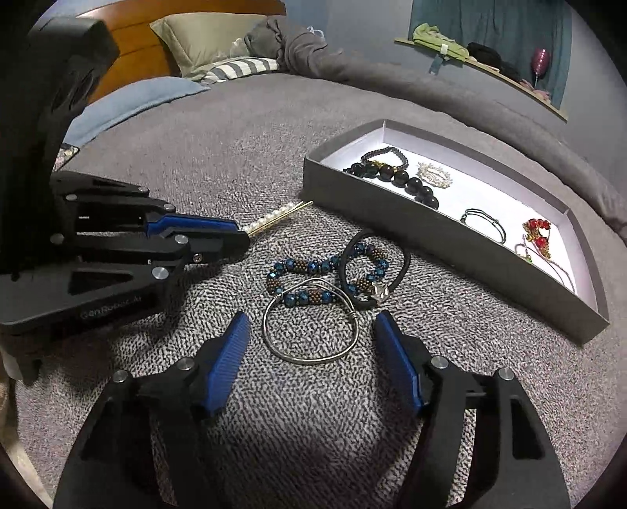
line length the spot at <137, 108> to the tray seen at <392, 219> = 70 cm.
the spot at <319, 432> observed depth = 8 cm.
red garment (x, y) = Not in this picture.
